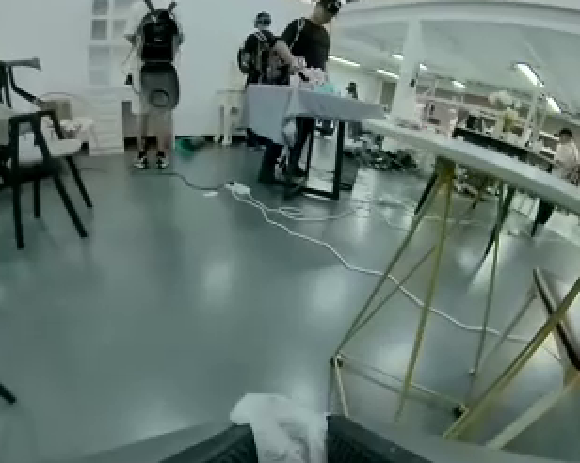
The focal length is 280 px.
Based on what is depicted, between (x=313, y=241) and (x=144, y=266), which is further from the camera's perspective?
(x=313, y=241)

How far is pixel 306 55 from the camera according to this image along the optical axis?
7.429 feet

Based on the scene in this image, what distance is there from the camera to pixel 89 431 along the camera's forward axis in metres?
0.51

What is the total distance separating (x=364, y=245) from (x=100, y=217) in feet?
5.27

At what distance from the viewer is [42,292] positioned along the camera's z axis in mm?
915

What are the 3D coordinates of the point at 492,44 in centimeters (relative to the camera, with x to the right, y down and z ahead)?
(343.3, -337.2, 397.6)

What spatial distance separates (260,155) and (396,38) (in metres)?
4.42

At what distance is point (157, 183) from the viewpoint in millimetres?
2220

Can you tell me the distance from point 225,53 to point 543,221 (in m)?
4.93

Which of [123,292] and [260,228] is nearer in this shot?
[123,292]

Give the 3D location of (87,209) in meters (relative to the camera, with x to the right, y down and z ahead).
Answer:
(-1.310, -0.176, 1.643)

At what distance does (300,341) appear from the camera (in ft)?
2.98

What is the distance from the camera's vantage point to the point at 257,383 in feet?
2.41

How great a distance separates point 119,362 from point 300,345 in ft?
1.89

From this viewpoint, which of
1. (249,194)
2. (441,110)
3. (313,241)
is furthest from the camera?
(441,110)

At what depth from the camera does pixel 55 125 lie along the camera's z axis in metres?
1.39

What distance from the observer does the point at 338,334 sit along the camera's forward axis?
96.3cm

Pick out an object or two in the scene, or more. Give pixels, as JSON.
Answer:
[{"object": "crumpled white tissue", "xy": [292, 458]}]
